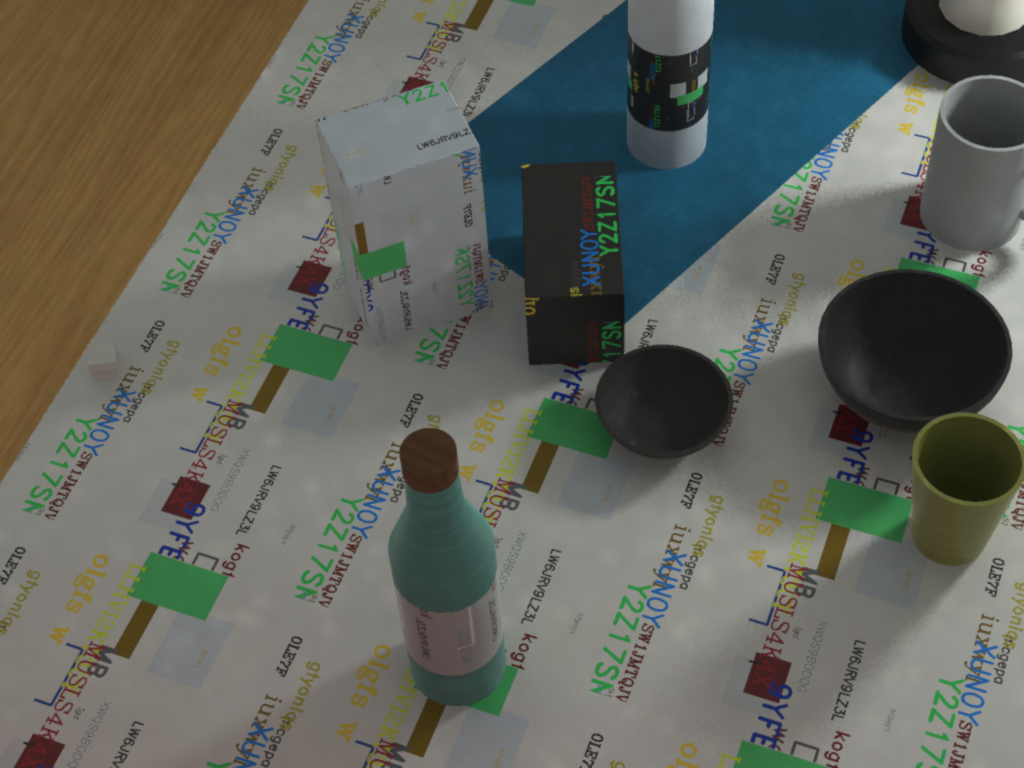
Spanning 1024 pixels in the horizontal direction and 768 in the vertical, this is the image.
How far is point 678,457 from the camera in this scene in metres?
1.202

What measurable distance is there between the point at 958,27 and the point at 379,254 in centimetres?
50.2

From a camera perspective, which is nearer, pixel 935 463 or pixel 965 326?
pixel 935 463

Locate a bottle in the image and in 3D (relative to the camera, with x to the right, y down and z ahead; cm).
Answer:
(445, 577), at (-3.6, 10.6, 100.9)

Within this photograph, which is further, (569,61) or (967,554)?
(569,61)

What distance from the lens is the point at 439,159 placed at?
1.173 meters

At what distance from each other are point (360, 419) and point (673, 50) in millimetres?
336

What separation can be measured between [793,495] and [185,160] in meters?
1.490

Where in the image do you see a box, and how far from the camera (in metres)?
[572,263], 1.233 metres

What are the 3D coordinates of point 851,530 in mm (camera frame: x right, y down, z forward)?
(218, 94, 1187)

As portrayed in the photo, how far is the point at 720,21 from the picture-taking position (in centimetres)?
147.3

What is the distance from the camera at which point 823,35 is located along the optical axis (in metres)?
1.459

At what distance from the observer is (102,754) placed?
1.117 meters

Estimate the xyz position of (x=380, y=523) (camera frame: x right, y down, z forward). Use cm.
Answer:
(-8.6, 9.1, 120.6)

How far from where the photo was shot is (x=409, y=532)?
3.283ft

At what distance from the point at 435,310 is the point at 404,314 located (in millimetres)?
23

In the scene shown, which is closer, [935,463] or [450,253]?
[935,463]

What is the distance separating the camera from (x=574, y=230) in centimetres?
125.0

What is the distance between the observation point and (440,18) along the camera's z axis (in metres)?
1.490
